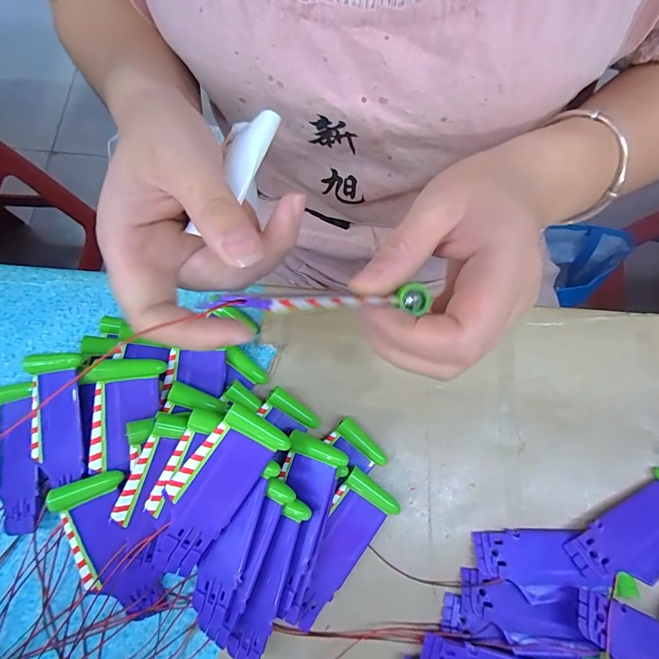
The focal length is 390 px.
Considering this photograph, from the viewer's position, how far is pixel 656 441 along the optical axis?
0.871ft

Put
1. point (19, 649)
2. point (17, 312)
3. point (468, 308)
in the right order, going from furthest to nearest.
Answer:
point (17, 312) > point (19, 649) > point (468, 308)

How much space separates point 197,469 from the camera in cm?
20.9

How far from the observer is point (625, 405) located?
26.9cm

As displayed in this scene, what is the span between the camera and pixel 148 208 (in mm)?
160

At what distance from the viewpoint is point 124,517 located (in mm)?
211

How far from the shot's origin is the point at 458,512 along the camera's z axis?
249mm

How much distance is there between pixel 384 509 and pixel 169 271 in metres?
0.183

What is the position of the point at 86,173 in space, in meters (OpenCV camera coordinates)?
(-0.714, -0.459, 1.155)

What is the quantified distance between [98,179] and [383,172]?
3.983ft

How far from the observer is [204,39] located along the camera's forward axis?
20.6 centimetres

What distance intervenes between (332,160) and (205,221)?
5.32 inches

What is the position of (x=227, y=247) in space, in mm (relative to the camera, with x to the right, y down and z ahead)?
(-39, -31, 151)

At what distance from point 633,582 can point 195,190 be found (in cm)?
31.0

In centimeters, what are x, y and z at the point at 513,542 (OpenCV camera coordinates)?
(11.2, 13.0, 23.9)

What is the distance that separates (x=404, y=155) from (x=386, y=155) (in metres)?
0.011

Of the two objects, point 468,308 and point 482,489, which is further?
point 482,489

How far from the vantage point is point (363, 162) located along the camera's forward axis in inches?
9.91

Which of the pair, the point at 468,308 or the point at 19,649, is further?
the point at 19,649

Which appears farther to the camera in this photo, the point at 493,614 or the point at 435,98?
the point at 493,614

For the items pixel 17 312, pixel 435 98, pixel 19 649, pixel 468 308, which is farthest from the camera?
pixel 17 312

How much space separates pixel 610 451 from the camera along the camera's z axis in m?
0.263

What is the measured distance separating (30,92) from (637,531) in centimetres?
193.5
